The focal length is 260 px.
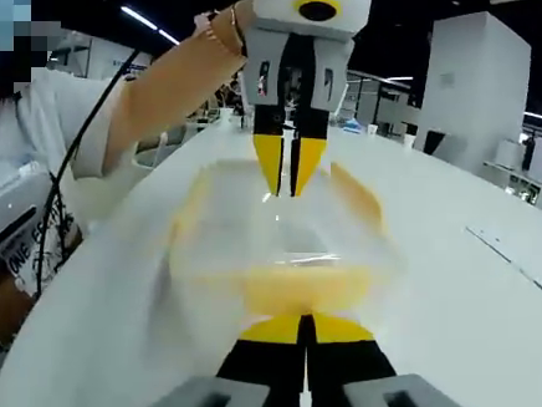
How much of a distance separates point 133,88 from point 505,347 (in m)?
0.504

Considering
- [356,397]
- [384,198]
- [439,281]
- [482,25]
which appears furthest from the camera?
[482,25]

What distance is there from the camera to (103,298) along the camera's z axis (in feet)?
0.582

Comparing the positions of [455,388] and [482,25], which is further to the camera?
[482,25]

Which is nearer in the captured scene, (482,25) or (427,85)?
(482,25)

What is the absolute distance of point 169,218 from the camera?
0.321m

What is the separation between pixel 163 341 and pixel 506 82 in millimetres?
3577

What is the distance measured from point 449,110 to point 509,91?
34.43 inches

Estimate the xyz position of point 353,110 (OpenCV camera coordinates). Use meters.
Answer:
(1.803, -2.090, 5.385)

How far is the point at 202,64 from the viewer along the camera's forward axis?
25.9 centimetres

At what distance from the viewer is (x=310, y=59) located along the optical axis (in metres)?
0.187

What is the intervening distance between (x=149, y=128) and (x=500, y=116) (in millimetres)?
3353

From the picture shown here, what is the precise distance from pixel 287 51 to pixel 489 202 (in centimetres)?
72.8

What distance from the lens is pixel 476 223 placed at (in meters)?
0.401

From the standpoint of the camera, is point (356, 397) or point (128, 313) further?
point (128, 313)

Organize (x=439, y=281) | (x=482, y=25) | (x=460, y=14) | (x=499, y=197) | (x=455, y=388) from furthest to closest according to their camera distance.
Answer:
(x=460, y=14) → (x=482, y=25) → (x=499, y=197) → (x=439, y=281) → (x=455, y=388)

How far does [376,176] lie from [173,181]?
485mm

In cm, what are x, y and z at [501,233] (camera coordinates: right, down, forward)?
(44.6, 6.2, 36.4)

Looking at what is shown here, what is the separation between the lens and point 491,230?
0.373 meters

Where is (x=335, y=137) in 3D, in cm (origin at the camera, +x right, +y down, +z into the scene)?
(31.2, -32.7, 124.1)

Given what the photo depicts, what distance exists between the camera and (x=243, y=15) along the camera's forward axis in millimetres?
206

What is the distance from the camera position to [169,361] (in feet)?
0.458

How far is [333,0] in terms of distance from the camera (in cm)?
12.1
